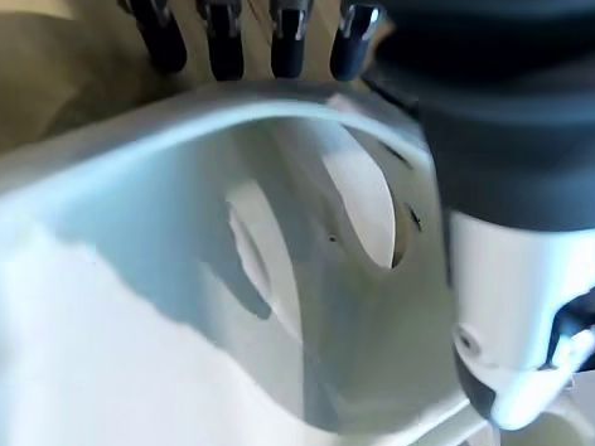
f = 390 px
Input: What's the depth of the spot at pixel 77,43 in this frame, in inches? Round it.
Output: 5 inches
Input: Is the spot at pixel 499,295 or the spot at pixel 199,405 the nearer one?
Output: the spot at pixel 499,295
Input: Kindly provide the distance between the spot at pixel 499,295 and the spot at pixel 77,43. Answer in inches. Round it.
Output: 6 inches
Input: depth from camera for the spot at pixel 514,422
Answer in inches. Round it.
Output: 4 inches
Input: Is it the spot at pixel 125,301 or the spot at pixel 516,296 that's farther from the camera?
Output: the spot at pixel 125,301
